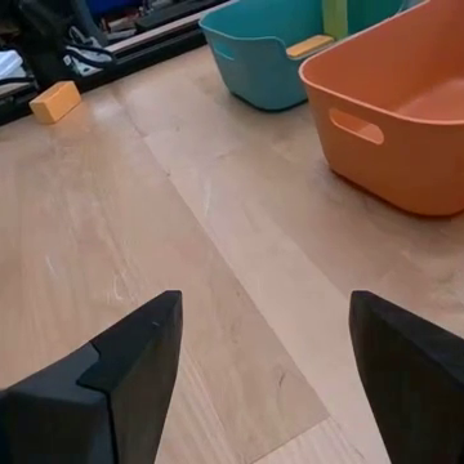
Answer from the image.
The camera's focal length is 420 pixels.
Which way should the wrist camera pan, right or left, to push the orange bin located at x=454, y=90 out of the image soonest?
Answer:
left
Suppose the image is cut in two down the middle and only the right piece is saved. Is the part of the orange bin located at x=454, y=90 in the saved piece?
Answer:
yes
